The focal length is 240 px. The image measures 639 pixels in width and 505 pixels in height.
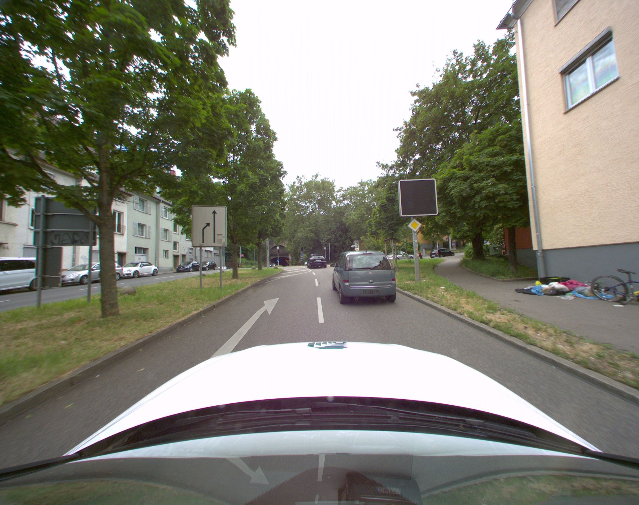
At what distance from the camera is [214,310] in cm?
660

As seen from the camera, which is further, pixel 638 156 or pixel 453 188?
pixel 453 188

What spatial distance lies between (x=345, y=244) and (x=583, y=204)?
41.2 meters

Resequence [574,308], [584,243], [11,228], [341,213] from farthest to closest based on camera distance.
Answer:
[341,213]
[11,228]
[584,243]
[574,308]

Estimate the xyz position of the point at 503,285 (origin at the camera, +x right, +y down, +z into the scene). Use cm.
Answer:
(645, 122, 859)

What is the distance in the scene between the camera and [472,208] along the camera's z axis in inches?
396

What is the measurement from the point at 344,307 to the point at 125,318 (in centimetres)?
513

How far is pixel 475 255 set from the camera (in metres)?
19.5

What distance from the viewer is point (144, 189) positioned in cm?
746

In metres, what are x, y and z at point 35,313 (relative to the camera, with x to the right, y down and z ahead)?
(-7.70, 1.64, 6.37)

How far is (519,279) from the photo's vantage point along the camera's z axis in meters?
9.40

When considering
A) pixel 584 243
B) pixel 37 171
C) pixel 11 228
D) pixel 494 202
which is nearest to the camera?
pixel 37 171

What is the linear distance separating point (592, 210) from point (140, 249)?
120ft

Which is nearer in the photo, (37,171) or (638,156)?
(37,171)

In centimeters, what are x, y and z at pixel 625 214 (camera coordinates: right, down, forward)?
(726, -88, 575)

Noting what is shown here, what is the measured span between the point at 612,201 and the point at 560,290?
8.10 feet

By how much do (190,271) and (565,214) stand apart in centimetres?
3457

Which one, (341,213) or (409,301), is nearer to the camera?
(409,301)

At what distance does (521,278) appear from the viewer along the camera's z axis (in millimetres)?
9432

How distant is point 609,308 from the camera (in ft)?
16.7

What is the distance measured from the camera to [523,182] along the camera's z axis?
29.4 ft

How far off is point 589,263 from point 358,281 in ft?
21.1

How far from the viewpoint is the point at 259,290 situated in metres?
10.0
